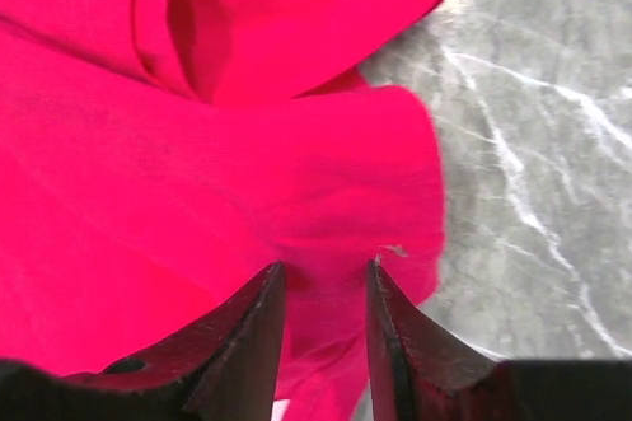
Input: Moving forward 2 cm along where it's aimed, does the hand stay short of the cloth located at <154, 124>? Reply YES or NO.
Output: YES
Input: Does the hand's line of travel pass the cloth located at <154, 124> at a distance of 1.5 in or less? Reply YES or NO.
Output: NO
